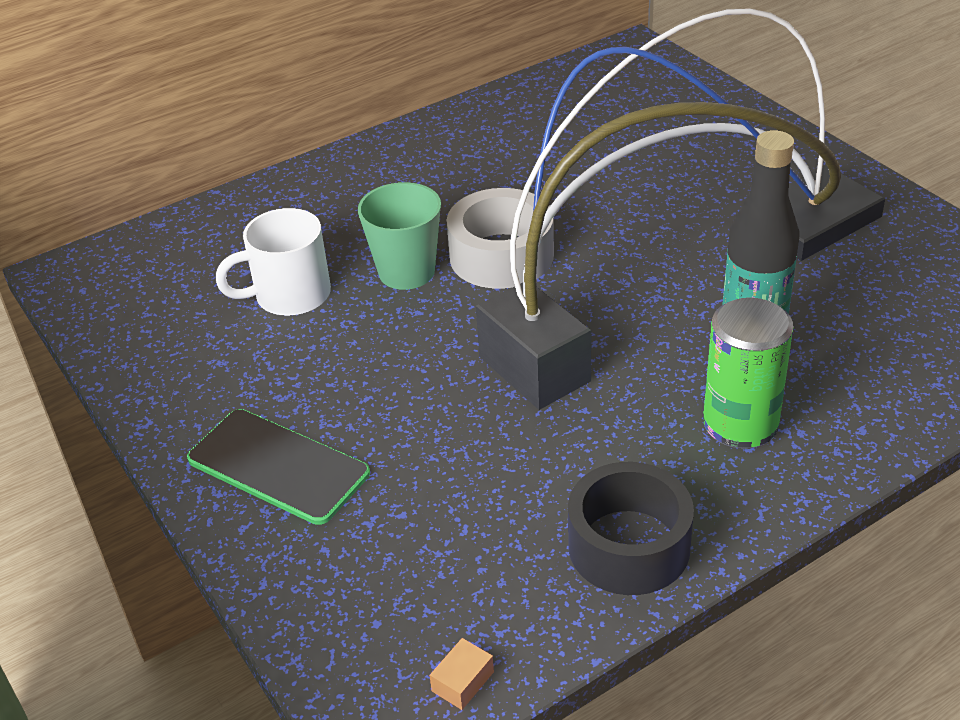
1. Now find how far the mug located at (282, 272) is from the cup located at (404, 247). Give it in cm. Answer in JSON.
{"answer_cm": 12.1}
2. what depth is the phone located at (279, 466) at
Give it in cm. Answer in JSON.
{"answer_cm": 111.5}
3. Work out how far the phone located at (279, 466) is from point (787, 292). Give it in cm. Answer in JSON.
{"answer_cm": 47.3}
4. Is the distance from the camera to the mug located at (282, 272) greater than the distance to point (67, 492)? Answer in JSON.
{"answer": false}
5. How far away from the viewer does the cup located at (404, 247) sit in cm? Answer in JSON.
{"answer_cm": 125.6}
6. In three-dimensional space, how far apart are point (760, 351) and point (760, 522) in cm? Answer in JSON.
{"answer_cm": 14.2}
7. Give the depth of point (923, 485) relative to the camera. Give it in cm. Answer in JSON.
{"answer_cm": 109.4}
8. Estimate depth: point (250, 486). Give it in cm. Answer in JSON.
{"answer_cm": 109.9}
